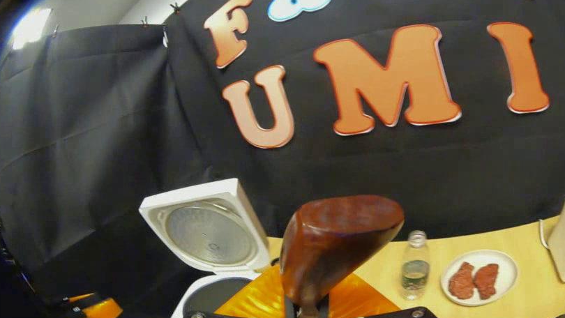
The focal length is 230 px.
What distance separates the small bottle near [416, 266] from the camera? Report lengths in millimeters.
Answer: 313
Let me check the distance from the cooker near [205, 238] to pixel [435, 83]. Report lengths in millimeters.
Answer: 679
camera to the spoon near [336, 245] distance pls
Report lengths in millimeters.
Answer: 57
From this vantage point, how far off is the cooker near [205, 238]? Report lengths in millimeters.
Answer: 393
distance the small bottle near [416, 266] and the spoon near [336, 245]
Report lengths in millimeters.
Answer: 394
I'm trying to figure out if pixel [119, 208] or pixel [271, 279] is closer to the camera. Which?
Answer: pixel [271, 279]
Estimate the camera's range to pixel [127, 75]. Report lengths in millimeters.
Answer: 802
